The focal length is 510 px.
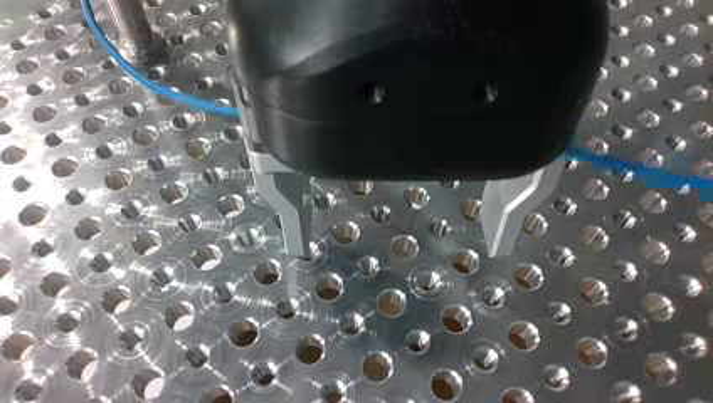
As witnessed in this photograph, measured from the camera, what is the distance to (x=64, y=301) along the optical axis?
0.153 metres

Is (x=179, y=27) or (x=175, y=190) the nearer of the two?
(x=175, y=190)

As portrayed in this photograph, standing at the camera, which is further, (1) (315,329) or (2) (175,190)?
(2) (175,190)

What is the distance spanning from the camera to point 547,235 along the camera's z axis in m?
0.170

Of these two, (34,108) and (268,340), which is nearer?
(268,340)

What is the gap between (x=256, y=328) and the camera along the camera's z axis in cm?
15.3

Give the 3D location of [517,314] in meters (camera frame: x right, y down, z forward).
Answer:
(0.047, 0.030, 0.156)

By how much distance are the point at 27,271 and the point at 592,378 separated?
0.563ft

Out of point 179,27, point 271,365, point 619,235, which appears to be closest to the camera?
point 271,365

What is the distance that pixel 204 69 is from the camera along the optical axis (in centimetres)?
20.4

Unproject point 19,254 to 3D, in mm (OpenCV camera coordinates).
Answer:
(-107, 12, 160)

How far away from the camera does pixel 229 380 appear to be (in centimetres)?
14.3

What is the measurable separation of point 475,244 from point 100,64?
161mm

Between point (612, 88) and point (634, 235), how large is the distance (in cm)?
6.9

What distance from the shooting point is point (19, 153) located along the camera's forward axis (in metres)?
0.181

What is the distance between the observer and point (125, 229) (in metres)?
0.166

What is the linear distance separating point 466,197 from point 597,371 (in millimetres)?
67

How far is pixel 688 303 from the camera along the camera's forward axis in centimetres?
16.0

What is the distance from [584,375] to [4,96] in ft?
0.737

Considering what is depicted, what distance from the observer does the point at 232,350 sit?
5.80 inches

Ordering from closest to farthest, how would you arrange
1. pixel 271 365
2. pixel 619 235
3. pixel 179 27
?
1. pixel 271 365
2. pixel 619 235
3. pixel 179 27

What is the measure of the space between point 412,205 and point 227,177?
6.5cm

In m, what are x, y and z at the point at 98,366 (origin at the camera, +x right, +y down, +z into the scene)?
(-0.074, 0.042, 0.144)
